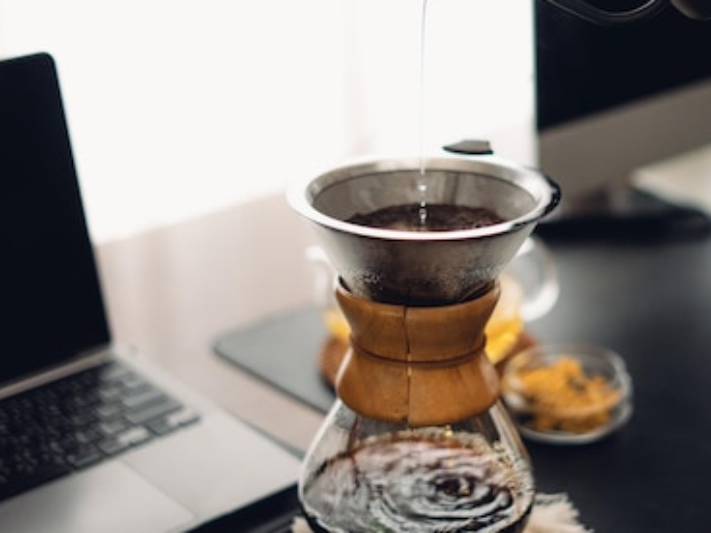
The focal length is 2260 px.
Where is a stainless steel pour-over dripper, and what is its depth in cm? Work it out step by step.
Location: (424, 250)
Edge pixels: (317, 232), (555, 205)
Apparent size = √((555 - 317)² + (232 - 205)²) = 240 px
Actual size ≈ 10.5 cm
Depth = focal length · actual size / apparent size = 2260 · 10.5 / 240 = 98.9 cm
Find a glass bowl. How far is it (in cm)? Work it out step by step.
Location: (567, 392)
Edge pixels: (501, 389), (630, 396)
Apparent size = √((630 - 501)² + (396 - 389)²) = 129 px
Actual size ≈ 6.7 cm
Depth = focal length · actual size / apparent size = 2260 · 6.7 / 129 = 117.4 cm
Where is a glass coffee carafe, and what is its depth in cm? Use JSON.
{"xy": [418, 365], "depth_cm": 100.5}
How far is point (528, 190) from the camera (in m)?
1.01
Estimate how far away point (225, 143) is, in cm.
199.0
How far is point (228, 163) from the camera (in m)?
2.00
